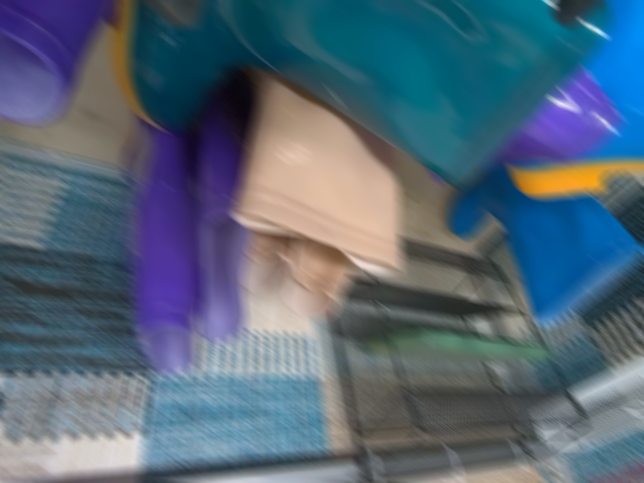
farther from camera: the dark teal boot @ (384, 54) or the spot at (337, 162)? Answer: the spot at (337, 162)
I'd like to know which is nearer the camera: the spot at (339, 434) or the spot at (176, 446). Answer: the spot at (176, 446)
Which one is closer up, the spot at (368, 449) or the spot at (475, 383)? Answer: the spot at (368, 449)
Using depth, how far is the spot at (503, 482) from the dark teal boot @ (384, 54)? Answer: 635 mm
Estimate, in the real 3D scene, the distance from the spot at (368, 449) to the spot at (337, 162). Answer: 373 mm
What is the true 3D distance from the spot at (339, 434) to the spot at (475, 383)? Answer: 295 mm
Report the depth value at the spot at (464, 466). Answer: 542 mm
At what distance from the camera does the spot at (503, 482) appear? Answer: 589 mm
